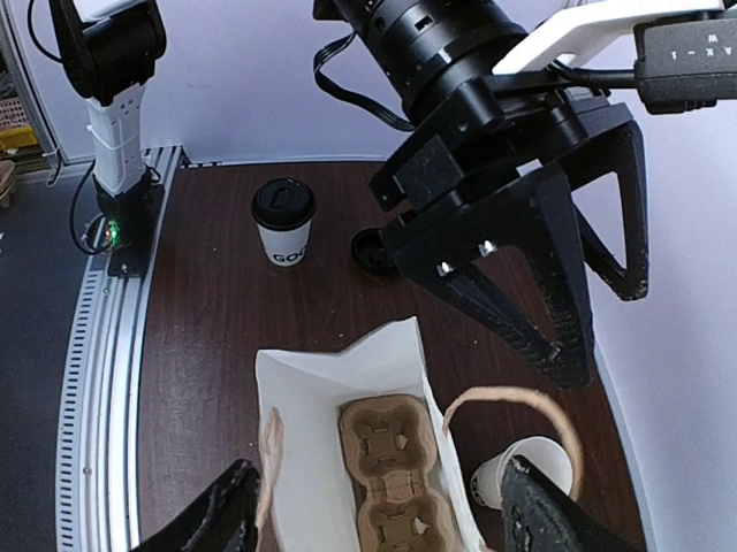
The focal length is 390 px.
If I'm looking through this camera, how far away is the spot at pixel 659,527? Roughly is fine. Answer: Roughly 0.41 meters.
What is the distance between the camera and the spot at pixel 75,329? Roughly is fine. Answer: Roughly 0.47 meters.
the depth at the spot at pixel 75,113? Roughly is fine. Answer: Roughly 0.56 meters.
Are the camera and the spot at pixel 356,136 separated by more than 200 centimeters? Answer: No.
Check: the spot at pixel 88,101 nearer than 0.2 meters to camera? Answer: No.
